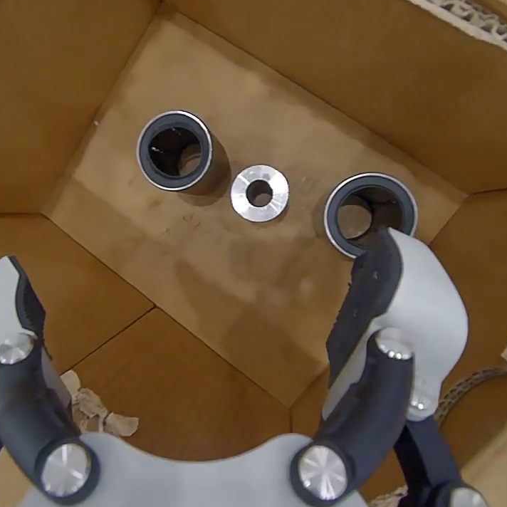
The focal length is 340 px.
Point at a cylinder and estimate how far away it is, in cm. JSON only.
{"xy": [355, 207], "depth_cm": 25.9}
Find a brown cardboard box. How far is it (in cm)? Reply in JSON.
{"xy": [127, 3], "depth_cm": 24.6}
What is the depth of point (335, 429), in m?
0.065
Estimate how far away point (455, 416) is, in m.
0.134
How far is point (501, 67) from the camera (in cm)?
11.5
